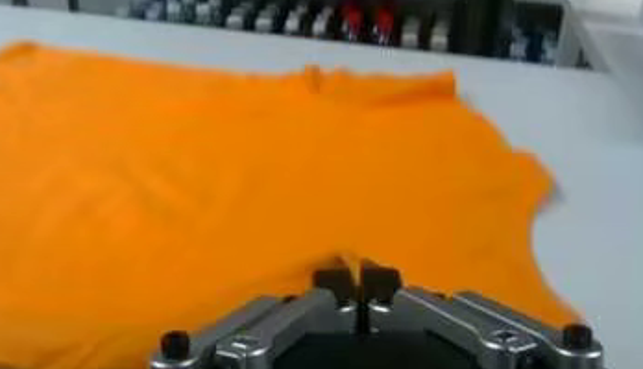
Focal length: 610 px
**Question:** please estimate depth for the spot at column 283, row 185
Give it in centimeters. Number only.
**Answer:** 45.1

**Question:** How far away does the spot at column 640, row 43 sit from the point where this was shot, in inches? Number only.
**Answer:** 30.9

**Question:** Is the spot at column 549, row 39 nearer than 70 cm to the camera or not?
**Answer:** nope

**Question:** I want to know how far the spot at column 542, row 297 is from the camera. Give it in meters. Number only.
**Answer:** 0.353

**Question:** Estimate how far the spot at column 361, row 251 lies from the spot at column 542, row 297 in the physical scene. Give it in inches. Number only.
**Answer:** 4.3

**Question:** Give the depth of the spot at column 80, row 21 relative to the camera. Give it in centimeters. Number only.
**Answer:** 75.2

